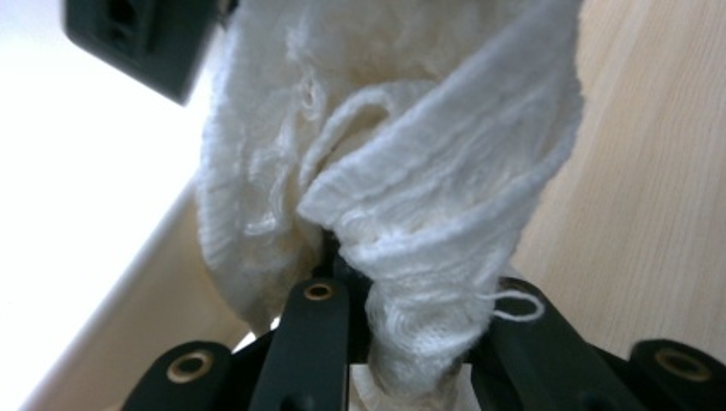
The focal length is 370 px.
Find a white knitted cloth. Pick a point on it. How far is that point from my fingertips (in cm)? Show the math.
Where the fingertips would meet: at (394, 230), depth: about 11.4 cm
White knitted cloth: at (411, 172), depth: about 5.9 cm
Ahead = object depth - fingertip depth = 5.9 - 11.4 = -5.5 cm
Right of the fingertips: about -0.2 cm
Down from the fingertips: about -1.3 cm
Distance = sqrt(ahead^2 + right^2 + down^2) = sqrt((-5.5)^2 + (-0.2)^2 + (-1.3)^2) = 5.7 cm
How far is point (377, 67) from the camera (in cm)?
6.3
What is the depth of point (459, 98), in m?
0.054
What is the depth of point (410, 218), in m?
0.062
